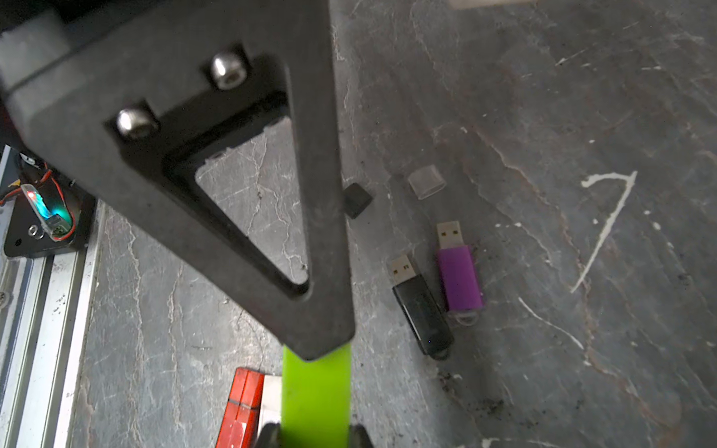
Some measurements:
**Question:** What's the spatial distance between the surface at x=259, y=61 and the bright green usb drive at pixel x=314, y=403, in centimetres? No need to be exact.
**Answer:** Roughly 8 centimetres.

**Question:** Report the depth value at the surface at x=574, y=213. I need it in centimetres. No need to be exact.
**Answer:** About 20 centimetres.

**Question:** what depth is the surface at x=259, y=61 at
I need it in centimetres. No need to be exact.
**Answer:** 7 centimetres, roughly.

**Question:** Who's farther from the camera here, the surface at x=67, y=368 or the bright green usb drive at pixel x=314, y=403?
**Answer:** The surface at x=67, y=368 sits farther back.

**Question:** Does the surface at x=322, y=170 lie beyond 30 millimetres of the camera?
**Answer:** Yes.

